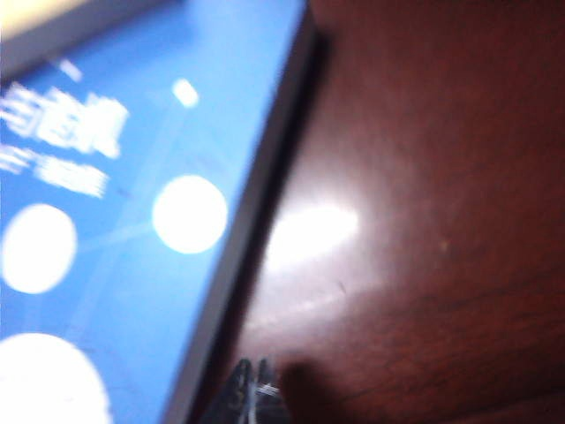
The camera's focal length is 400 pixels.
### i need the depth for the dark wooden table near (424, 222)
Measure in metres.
Roughly 0.110 m

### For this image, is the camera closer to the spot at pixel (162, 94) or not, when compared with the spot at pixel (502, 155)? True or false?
False

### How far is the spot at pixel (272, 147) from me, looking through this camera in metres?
Roughly 0.125 m

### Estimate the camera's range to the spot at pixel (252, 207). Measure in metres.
Roughly 0.121 m

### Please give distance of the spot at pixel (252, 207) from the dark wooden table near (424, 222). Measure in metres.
Roughly 0.050 m

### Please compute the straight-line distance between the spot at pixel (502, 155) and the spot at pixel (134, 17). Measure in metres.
Roughly 0.126 m

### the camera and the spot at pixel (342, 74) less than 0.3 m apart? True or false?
True

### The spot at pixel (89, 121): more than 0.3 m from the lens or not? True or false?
False

